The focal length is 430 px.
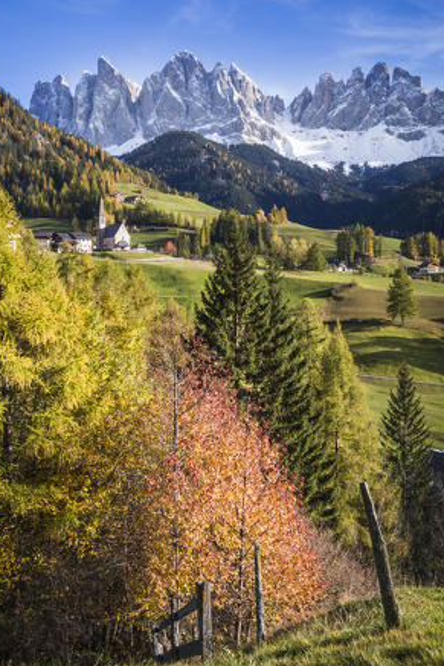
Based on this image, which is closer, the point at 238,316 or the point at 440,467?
the point at 238,316

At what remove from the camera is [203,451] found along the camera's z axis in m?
17.2

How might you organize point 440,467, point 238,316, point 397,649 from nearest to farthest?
point 397,649
point 238,316
point 440,467

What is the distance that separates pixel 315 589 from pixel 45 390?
1326cm

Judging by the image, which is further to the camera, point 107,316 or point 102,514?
point 107,316

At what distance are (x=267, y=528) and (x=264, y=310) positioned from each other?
16.9 m

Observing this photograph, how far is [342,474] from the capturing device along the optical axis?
34.2 meters

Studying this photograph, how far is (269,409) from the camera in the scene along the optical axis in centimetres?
2925

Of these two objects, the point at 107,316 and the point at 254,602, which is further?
the point at 107,316

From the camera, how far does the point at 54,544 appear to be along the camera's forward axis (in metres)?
14.3

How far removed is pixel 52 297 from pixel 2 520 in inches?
264

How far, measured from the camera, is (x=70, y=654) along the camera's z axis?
12.3 m

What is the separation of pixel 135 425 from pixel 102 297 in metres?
27.3

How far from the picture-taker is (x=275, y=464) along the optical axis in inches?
1023

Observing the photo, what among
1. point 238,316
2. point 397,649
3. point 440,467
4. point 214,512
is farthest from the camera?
point 440,467

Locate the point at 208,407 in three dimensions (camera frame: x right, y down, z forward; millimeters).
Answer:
(-691, 3370, 20522)

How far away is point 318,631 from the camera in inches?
387

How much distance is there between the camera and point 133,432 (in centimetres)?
1636

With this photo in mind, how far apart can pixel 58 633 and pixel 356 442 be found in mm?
27659

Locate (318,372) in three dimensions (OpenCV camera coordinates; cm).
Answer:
(784, 312, 3714)

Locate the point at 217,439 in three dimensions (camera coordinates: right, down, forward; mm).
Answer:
(-255, 4482, 19202)

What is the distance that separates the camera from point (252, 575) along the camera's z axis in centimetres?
1694

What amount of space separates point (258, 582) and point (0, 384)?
893 cm
